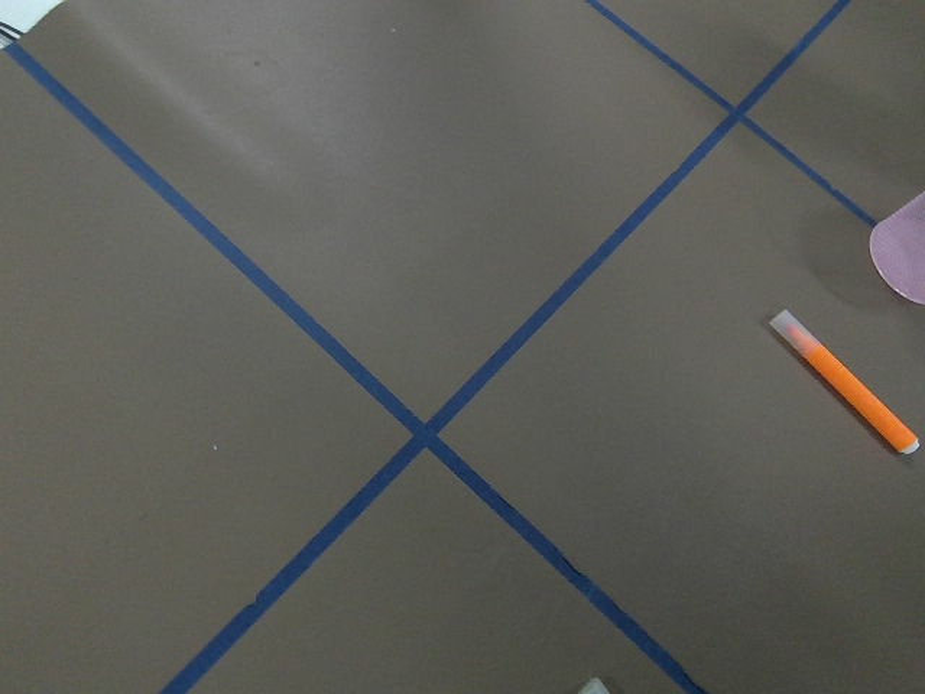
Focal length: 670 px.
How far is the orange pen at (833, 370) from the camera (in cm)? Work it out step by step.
Actual size ~ 13.5 cm
Endpoints: (777, 315), (913, 450)
Size in the image = sqrt((913 - 777)**2 + (450 - 315)**2) = 192 px
Depth = focal length * actual size / size in the image = 670 * 13.5 / 192 = 47.1 cm
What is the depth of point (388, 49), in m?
0.531
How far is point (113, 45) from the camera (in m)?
0.480
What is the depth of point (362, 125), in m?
0.498
